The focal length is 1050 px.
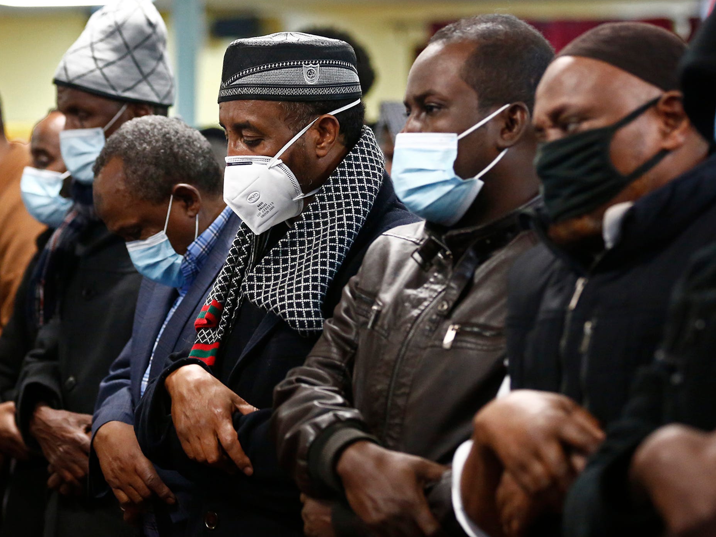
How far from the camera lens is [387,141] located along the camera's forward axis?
504 cm

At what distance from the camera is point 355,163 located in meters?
2.74

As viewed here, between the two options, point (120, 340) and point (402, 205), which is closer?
point (402, 205)

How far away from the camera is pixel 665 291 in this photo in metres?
1.65

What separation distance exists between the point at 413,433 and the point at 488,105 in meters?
0.73

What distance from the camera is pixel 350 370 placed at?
2331mm

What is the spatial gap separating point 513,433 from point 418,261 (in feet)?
2.33

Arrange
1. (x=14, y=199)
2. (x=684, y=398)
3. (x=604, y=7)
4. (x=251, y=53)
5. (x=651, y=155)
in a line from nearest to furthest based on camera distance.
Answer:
(x=684, y=398) < (x=651, y=155) < (x=251, y=53) < (x=14, y=199) < (x=604, y=7)

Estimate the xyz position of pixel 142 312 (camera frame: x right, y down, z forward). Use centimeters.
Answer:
(-66, 14, 323)

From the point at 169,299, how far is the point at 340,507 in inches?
49.0

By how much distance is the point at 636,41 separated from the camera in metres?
1.85

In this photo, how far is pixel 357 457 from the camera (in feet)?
6.58

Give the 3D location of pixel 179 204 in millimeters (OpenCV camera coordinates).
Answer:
(-531, -189, 3117)

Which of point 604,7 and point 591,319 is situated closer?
point 591,319

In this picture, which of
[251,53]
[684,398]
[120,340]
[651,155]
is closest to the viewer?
[684,398]

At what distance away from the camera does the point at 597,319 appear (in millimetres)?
1681

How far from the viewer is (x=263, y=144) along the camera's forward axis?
272 centimetres

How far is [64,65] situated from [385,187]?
1649 mm

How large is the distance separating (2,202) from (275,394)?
2372 millimetres

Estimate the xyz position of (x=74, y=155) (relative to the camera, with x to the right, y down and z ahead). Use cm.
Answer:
(-102, -41, 377)

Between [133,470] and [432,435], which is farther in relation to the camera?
[133,470]

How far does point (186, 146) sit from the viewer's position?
3138 millimetres

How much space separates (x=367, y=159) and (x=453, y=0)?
914cm
